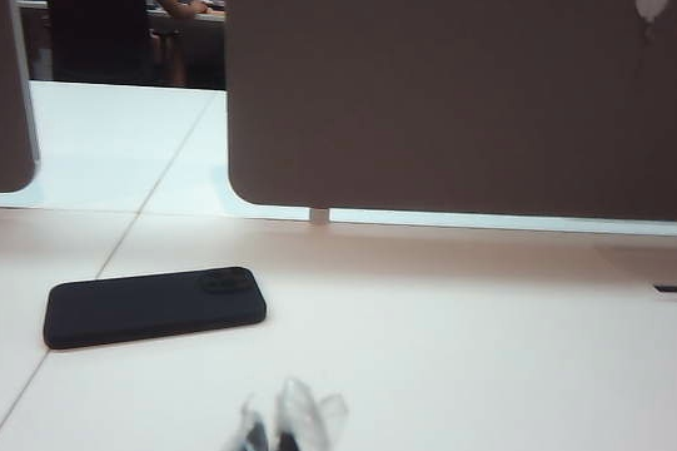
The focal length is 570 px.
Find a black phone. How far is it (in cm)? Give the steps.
Pixel: (118, 310)
Edge pixels: (45, 318), (259, 292)
Span in the image = √((259 − 45)² + (318 − 292)²) = 216 px
Real span ≈ 15.9 cm
Depth = focal length × real span ÷ span in the image = 570 × 15.9 ÷ 216 = 42.0 cm
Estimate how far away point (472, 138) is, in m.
0.594
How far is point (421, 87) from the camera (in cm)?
56.8
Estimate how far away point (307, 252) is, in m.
0.569
